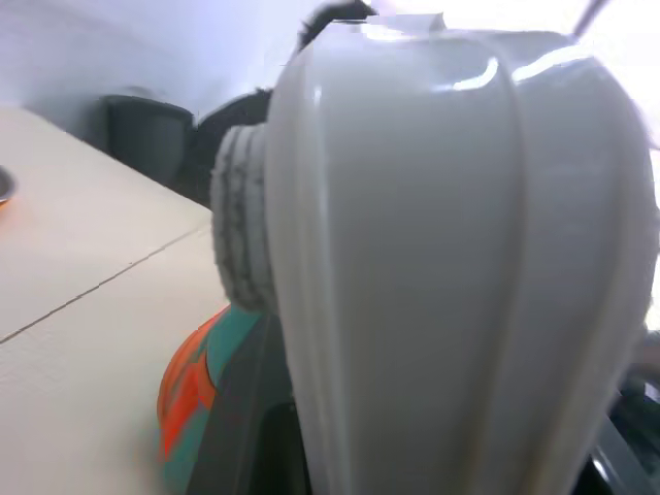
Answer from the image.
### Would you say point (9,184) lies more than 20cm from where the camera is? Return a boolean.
true

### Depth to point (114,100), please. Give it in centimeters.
77.7cm

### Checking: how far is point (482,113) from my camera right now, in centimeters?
5.2cm

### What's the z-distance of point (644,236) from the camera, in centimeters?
4.9cm

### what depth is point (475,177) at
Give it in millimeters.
51mm

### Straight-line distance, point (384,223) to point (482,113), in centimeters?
1.9cm

